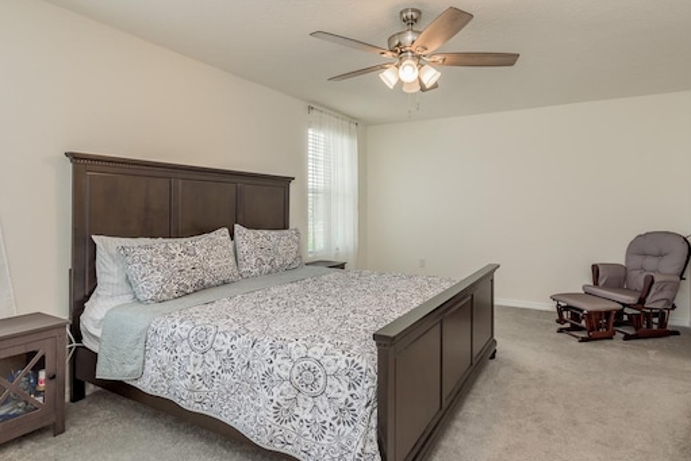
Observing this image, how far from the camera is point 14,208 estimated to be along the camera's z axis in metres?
2.58

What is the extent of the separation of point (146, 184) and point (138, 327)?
1174mm

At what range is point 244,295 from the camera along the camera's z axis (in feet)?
9.09

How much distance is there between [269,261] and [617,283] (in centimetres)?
366

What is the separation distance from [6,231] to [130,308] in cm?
85

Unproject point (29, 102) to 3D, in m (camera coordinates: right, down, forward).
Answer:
(-1.94, -0.80, 2.61)

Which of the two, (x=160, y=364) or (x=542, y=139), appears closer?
(x=160, y=364)

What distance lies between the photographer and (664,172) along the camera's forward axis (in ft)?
13.9

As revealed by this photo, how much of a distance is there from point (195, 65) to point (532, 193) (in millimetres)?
4018

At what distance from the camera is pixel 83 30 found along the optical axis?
283 centimetres

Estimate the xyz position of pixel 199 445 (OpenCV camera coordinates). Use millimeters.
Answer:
(-757, 1122, 2264)

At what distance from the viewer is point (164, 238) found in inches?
126

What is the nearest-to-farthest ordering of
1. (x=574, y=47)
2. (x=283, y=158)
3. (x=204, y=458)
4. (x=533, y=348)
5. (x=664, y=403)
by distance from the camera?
(x=204, y=458) < (x=664, y=403) < (x=574, y=47) < (x=533, y=348) < (x=283, y=158)

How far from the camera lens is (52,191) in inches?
108

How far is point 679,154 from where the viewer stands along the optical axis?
163 inches

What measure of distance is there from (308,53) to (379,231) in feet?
10.9

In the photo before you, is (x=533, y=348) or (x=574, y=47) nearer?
(x=574, y=47)

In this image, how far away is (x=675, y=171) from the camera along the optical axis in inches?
164

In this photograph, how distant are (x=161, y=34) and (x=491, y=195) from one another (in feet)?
13.3

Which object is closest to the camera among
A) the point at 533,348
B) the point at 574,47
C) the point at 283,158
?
the point at 574,47

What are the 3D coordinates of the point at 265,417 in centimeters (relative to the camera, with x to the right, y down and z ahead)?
(-35, 82, 188)

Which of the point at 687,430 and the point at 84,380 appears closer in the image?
the point at 687,430

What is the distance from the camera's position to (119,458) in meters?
2.18
